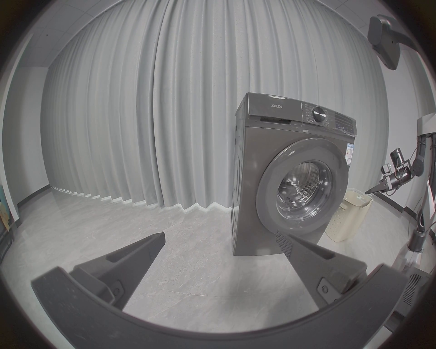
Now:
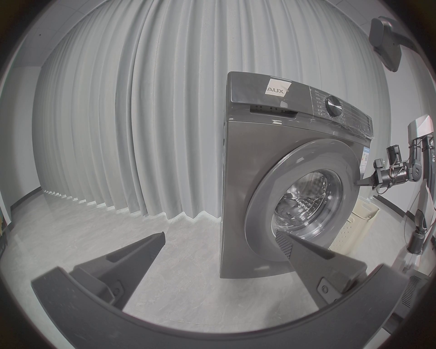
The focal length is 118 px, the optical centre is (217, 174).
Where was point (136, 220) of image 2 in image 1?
[153, 211]
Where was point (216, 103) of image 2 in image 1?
[228, 108]
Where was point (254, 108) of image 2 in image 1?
[263, 118]
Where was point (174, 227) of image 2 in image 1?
[189, 216]
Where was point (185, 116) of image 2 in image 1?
[202, 119]
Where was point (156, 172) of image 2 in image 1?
[174, 167]
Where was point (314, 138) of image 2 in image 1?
[304, 137]
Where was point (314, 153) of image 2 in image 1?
[304, 148]
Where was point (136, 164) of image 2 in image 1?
[156, 160]
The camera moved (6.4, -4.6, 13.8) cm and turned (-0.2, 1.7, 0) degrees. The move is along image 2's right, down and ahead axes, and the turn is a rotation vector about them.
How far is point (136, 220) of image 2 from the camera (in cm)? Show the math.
Match in image 1: (153, 211)
Lens distortion: too large to triangulate
Depth by eye ≈ 88.0 cm
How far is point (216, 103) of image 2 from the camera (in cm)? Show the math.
Match in image 1: (228, 108)
Lens distortion: too large to triangulate
Depth by eye ≈ 67.8 cm
